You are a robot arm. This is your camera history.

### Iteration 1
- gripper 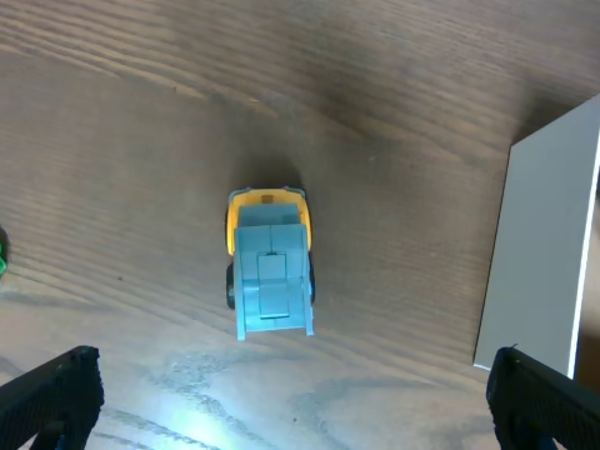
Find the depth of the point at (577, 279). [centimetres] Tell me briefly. About 23.2 cm from the camera.
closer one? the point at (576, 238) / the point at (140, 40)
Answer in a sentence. That's the point at (576, 238).
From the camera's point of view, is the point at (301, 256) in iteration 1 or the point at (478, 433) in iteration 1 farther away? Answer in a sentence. The point at (478, 433) in iteration 1 is further.

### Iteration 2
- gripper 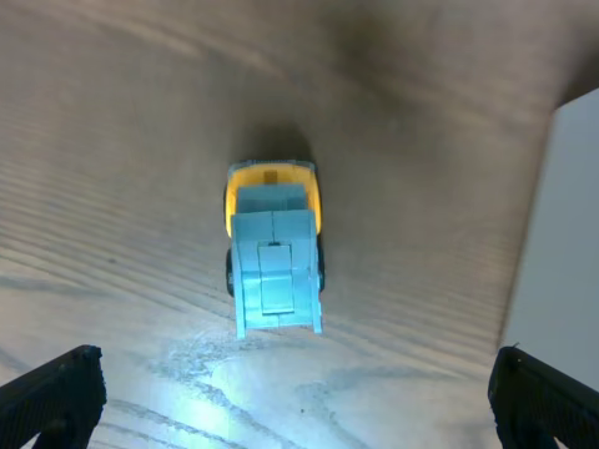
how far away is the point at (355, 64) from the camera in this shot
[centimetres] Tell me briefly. Roughly 29.6 cm.
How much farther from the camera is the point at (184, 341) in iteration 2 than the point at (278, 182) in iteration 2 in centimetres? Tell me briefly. About 4.7 cm further away.
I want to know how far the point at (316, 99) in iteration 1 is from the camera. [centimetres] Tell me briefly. About 34.3 cm.
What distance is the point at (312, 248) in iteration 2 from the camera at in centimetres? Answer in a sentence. The point at (312, 248) in iteration 2 sits about 21.1 cm away.
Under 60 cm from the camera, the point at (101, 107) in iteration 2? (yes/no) yes
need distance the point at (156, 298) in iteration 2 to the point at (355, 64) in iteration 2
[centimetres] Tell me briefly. Just about 22.0 cm.
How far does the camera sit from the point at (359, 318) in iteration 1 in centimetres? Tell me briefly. About 31.6 cm.
